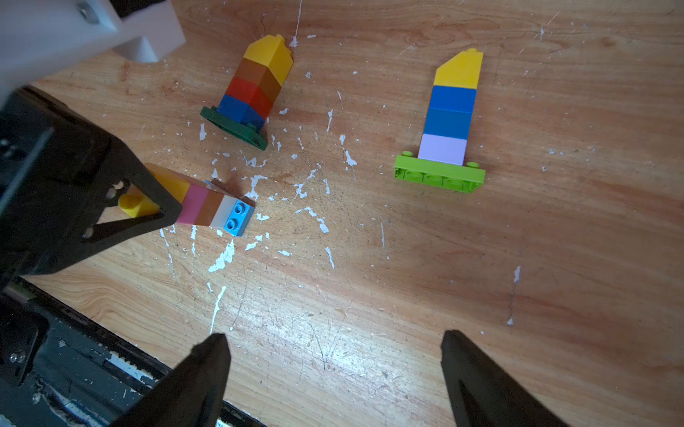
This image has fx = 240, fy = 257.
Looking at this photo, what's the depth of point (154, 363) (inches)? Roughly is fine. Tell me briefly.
I'd say 10 in.
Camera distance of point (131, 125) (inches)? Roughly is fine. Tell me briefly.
Roughly 12 in.
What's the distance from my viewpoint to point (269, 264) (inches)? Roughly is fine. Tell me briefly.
Point (269, 264) sits about 9 in away.
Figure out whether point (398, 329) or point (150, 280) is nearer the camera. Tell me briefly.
Should be point (398, 329).
